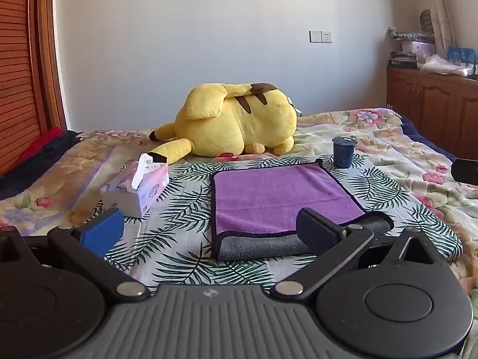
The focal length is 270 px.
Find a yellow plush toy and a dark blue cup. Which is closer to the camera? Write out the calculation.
Yellow plush toy: at (231, 125), depth ~ 75.9 cm
Dark blue cup: at (343, 152), depth ~ 58.7 cm
Depths: 58.7 < 75.9
Closer to the camera: dark blue cup
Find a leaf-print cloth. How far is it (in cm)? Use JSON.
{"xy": [173, 219], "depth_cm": 45.3}
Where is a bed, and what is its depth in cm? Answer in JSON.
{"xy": [407, 158], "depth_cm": 64.8}
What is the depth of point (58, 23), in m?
1.543
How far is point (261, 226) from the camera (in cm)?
40.4
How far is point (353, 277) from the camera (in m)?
0.061
